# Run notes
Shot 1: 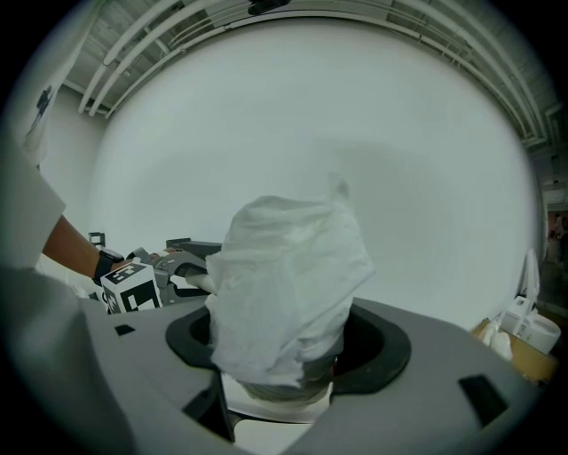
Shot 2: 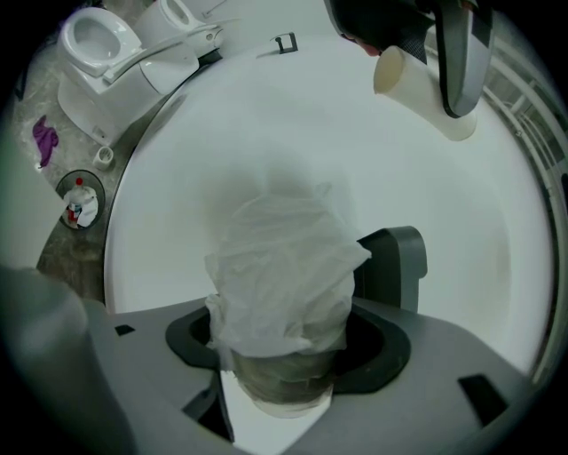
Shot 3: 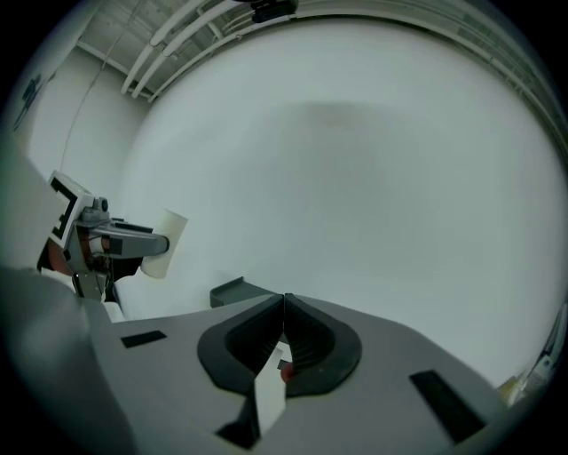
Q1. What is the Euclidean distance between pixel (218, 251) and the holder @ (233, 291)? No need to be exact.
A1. approx. 12 centimeters

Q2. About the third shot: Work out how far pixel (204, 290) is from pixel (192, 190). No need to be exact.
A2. approx. 28 centimeters

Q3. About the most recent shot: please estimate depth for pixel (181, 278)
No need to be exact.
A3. approx. 33 centimeters

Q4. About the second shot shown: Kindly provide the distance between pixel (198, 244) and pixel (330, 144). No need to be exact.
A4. approx. 30 centimeters

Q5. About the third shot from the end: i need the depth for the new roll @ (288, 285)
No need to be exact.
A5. approx. 7 centimeters

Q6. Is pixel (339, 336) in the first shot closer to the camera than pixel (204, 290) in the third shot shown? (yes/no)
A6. yes

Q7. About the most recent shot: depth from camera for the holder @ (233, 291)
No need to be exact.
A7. approx. 21 centimeters

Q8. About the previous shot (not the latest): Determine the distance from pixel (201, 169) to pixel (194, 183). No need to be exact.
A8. approx. 3 centimeters

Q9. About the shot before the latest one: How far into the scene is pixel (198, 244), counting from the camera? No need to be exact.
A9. approx. 22 centimeters

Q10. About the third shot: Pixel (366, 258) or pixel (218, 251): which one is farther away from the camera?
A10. pixel (218, 251)

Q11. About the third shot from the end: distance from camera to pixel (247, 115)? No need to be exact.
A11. approx. 35 centimeters

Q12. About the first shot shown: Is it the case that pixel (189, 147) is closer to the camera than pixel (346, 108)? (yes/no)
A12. no

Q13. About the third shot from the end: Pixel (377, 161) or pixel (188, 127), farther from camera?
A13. pixel (188, 127)

